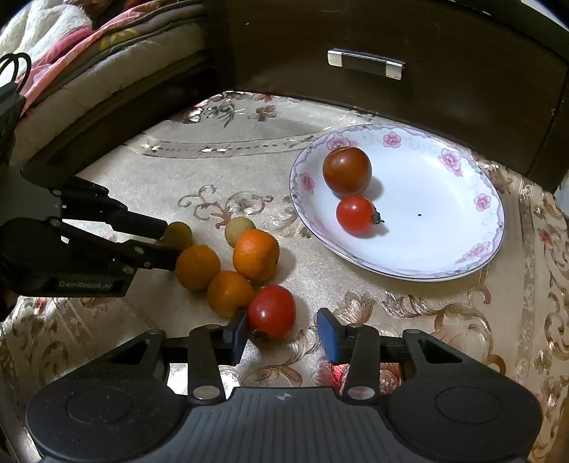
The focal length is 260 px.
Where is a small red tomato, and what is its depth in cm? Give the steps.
Location: (356, 214)
Endpoints: (347, 233), (362, 196)
Size in pixels = √((362 − 347)² + (233 − 196)²) = 40 px
Actual size ≈ 2.8 cm
Depth = focal length × actual size ÷ size in pixels = 260 × 2.8 ÷ 40 = 18.2 cm
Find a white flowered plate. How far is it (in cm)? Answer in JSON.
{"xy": [445, 199], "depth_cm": 20.1}
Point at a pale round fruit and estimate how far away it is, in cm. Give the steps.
Location: (240, 228)
Endpoints: (225, 239), (249, 219)
Size in pixels = √((249 − 225)² + (239 − 219)²) = 31 px
Actual size ≈ 2.3 cm
Depth = focal length × actual size ÷ size in pixels = 260 × 2.3 ÷ 31 = 19.3 cm
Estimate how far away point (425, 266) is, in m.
0.161
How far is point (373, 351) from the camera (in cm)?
7.6
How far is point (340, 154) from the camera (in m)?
0.193
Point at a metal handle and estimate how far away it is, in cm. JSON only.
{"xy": [366, 64], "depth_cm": 22.7}
